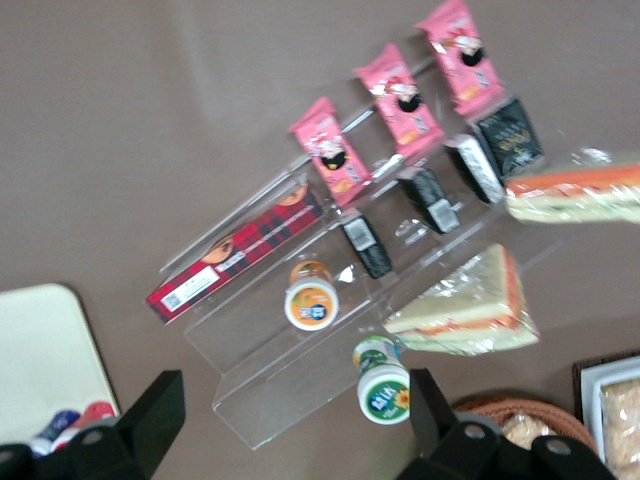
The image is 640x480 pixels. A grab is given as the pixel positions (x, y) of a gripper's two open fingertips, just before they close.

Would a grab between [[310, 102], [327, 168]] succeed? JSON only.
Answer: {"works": false, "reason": "finger_hits_object"}

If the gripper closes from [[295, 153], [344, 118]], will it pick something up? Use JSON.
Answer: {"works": true}

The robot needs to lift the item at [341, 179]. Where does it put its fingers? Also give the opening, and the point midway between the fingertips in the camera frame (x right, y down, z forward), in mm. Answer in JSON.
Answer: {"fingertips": [[296, 153], [343, 118]], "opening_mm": 74, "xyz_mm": [-5, -132, 488]}

